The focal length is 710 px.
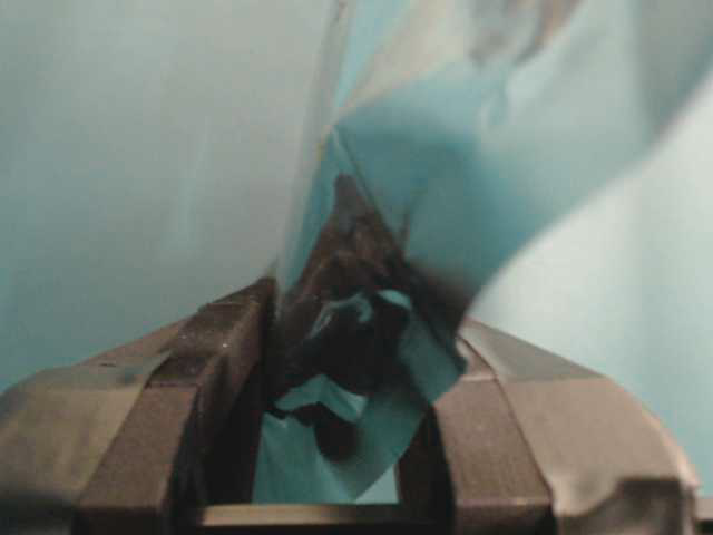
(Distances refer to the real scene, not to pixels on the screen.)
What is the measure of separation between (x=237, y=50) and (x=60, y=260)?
72mm

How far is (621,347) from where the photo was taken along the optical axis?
15.6cm

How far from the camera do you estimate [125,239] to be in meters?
0.148

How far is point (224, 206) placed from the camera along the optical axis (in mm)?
156

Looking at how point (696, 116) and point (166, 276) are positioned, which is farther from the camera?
point (696, 116)

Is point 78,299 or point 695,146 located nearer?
point 78,299

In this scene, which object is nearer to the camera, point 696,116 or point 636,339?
point 636,339

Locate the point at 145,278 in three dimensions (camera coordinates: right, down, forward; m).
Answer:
(-0.041, 0.003, 0.148)

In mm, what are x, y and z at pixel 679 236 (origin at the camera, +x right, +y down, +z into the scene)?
(83, -6, 175)

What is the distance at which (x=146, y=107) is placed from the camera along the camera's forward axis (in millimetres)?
166

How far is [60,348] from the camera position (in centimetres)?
15.5

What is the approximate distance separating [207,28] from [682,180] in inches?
5.10

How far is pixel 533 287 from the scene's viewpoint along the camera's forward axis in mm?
159

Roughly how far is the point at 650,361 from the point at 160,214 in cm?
11.1

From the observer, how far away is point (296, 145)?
0.175 m

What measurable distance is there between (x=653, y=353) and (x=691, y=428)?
0.057ft

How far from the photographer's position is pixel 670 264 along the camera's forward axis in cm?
17.0

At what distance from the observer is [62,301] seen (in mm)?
143

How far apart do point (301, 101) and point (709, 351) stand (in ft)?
0.367

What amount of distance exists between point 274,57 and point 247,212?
0.048 meters

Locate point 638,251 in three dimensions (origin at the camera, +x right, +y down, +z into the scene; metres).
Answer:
(0.071, -0.003, 0.170)
